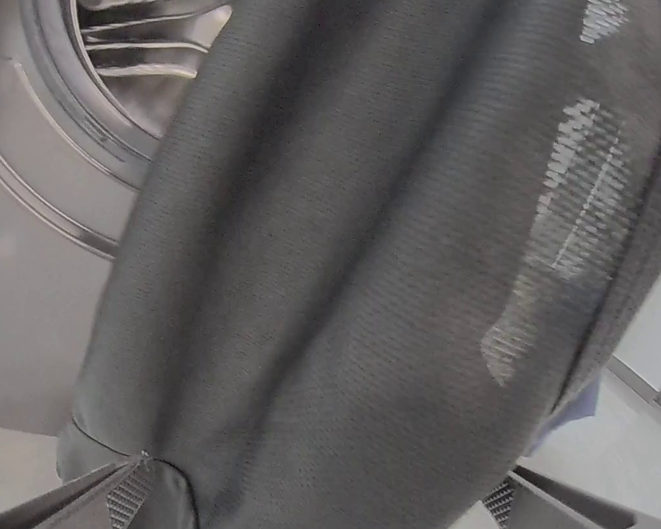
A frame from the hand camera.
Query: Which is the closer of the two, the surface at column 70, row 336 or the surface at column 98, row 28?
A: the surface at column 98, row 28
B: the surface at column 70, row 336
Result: B: the surface at column 70, row 336
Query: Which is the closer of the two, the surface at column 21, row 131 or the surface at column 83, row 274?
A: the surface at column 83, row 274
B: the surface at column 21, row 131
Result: B: the surface at column 21, row 131
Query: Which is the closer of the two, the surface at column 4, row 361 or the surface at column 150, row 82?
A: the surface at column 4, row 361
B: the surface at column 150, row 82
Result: A: the surface at column 4, row 361
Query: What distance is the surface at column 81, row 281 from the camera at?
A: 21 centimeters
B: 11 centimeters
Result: A: 21 centimeters
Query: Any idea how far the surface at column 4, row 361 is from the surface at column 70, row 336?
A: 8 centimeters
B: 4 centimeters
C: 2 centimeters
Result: A: 8 centimeters
